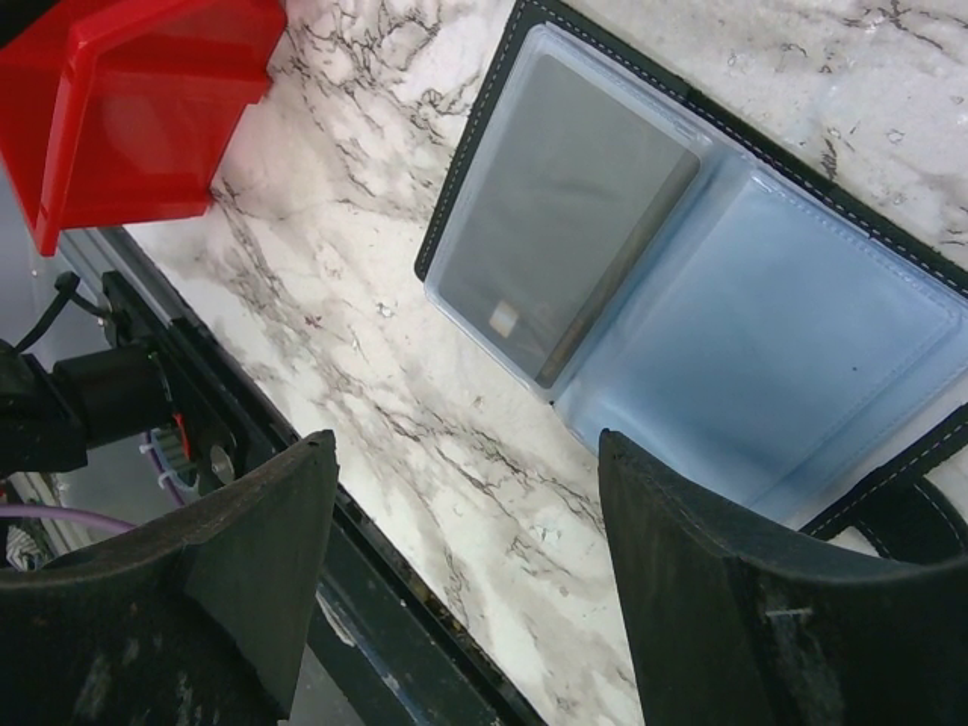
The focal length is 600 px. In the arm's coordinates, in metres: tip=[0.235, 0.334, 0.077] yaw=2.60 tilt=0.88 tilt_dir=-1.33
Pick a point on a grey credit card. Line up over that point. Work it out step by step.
Grey credit card: at (583, 180)
Going straight down, the gripper lands at: (580, 390)
Offset right in the picture ≈ 0.004 m
Offset up in the picture ≈ 0.063 m
Picture right, in the arm's axes = (cos(yaw), sin(yaw)) = (cos(2.60), sin(2.60)) = (-0.857, 0.516)
Picture up, in the arm's axes = (-sin(yaw), cos(yaw)) = (-0.516, -0.857)
Move = offset right · picture right + offset up · picture up = 0.004 · (-0.857, 0.516) + 0.063 · (-0.516, -0.857) = (-0.036, -0.052) m
Target = tip + move = (0.235, 0.334) + (-0.036, -0.052) = (0.199, 0.282) m
Length of the move = √((-0.036)² + (-0.052)²) = 0.063 m
Already lined up (within 0.02 m)? 0.063 ≥ 0.02, so no
